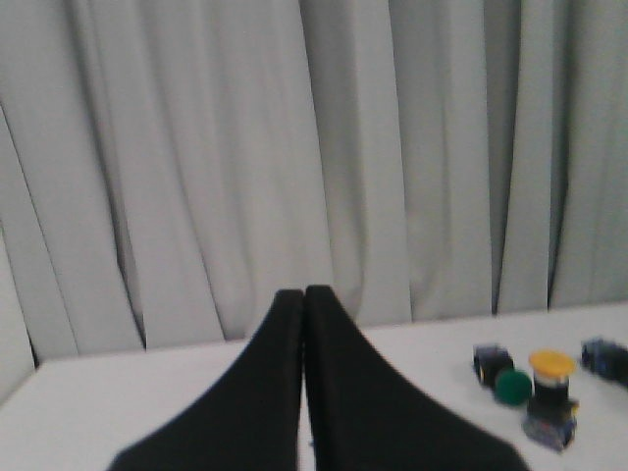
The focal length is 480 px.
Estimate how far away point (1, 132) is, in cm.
59.3
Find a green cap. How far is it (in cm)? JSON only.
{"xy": [512, 388], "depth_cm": 49.2}
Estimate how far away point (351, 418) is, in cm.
6.7
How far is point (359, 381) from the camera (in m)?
0.078
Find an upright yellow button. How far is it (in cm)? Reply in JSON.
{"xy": [551, 366], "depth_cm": 43.1}
